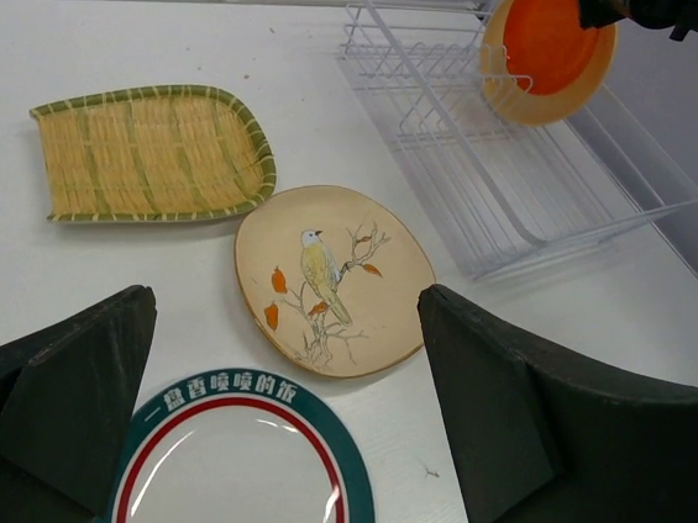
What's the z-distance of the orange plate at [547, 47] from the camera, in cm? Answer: Maybe 61.6cm.
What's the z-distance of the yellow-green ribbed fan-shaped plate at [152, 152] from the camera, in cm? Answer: Maybe 47.4cm.
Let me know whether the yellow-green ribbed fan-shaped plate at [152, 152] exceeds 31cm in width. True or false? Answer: False
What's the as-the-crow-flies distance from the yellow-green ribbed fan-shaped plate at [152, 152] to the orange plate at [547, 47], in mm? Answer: Looks like 509mm.
